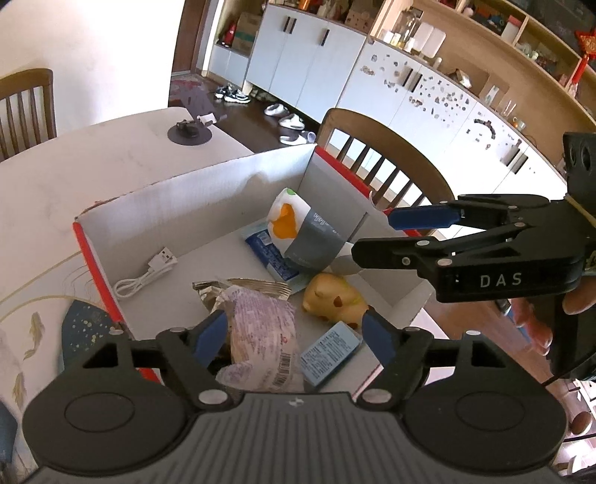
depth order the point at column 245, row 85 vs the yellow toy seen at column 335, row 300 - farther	point at column 245, row 85
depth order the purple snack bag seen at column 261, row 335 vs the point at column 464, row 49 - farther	point at column 464, row 49
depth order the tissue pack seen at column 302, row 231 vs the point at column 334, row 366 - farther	tissue pack seen at column 302, row 231
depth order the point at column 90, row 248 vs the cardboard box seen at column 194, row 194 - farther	cardboard box seen at column 194, row 194
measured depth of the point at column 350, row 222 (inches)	13.3
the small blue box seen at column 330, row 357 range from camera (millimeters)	242
